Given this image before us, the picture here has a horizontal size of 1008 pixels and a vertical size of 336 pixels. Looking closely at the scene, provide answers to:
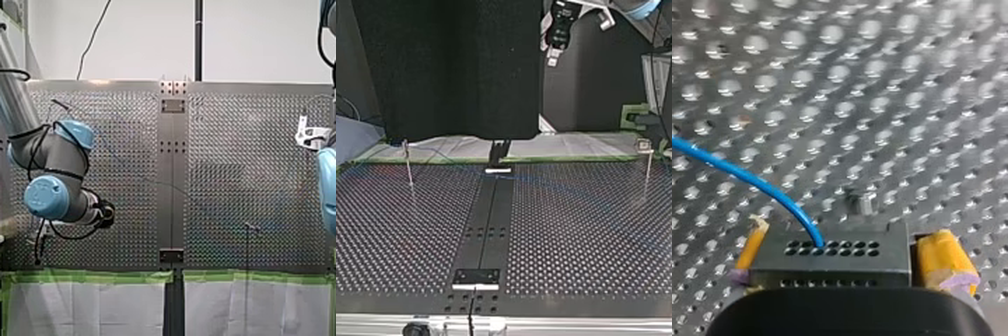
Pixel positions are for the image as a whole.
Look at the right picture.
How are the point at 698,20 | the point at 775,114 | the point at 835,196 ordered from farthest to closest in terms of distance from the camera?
the point at 835,196
the point at 775,114
the point at 698,20

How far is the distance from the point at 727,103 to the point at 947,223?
154mm

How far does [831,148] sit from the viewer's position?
0.25 m

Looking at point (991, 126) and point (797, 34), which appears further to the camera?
point (991, 126)

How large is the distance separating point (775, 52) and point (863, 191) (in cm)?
9.6

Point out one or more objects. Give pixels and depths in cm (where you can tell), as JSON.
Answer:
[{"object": "perforated counter", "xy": [1003, 105], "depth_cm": 23.8}, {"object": "black connector", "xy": [839, 255]}, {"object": "blue cable", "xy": [686, 150]}]

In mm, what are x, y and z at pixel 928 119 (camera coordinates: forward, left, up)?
(241, -51, 28)

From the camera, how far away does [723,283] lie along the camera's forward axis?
0.29 meters

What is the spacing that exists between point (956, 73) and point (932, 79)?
13mm

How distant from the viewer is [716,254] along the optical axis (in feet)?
0.92

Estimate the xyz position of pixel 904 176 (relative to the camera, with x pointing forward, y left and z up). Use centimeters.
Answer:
(25.7, -4.0, -0.6)

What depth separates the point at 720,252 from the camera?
0.28 metres

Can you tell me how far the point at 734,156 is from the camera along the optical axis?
0.822ft

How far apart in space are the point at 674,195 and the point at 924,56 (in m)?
0.17

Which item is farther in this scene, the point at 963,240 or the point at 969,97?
the point at 963,240

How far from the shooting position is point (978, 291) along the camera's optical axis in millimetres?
296

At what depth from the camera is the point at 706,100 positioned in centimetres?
23.6

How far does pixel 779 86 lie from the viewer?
0.23 m
